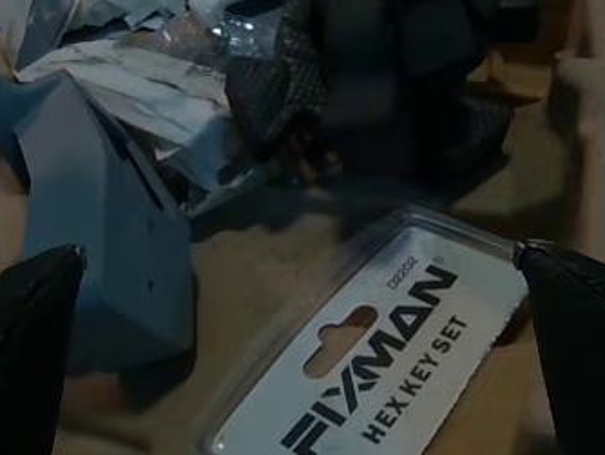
The range from the camera to the spot at pixel [406, 330] is 19 cm.
Of the spot at pixel [28, 414] and the spot at pixel [343, 17], the one nearer the lens is the spot at pixel [28, 414].
Looking through the camera, the spot at pixel [154, 423] is about 19 cm away.
Checking the spot at pixel [368, 231] against the spot at pixel [100, 290], the one with less depth is the spot at pixel [100, 290].
Seen from the camera, the spot at pixel [285, 265] lies at a depth of 22 cm.
